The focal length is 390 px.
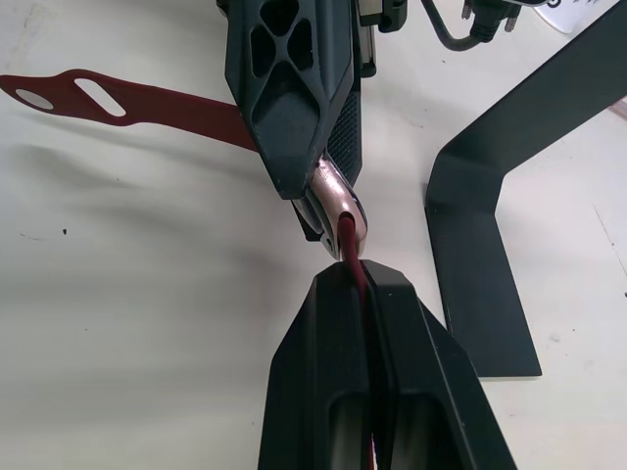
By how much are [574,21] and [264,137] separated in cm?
59.6

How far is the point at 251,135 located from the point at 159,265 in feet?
0.27

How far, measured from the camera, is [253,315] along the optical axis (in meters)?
0.15

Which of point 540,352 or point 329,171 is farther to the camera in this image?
point 540,352

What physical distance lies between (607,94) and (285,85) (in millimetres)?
182

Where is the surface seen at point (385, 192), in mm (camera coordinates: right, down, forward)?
(40, -24, 220)

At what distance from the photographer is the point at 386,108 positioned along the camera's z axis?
25.6 cm

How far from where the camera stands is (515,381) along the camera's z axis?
0.648 ft

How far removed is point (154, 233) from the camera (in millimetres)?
151

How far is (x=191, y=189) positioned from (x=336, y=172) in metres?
0.10

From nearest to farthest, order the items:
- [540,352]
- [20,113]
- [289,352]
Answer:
[289,352]
[20,113]
[540,352]

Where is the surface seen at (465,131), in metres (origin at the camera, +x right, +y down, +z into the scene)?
(0.082, -0.056, 0.208)

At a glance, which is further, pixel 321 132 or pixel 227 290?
pixel 227 290

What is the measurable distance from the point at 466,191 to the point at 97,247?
201mm

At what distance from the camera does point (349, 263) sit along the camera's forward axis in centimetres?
8.5

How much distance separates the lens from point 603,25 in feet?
0.49

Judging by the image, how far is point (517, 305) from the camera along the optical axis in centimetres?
22.2

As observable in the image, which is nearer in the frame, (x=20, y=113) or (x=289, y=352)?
(x=289, y=352)

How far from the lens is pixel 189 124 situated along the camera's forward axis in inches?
4.93

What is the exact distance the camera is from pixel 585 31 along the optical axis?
154mm

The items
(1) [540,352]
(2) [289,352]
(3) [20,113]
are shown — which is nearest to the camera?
(2) [289,352]

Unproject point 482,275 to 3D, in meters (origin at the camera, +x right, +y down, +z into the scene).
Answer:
(0.096, 0.023, 0.221)
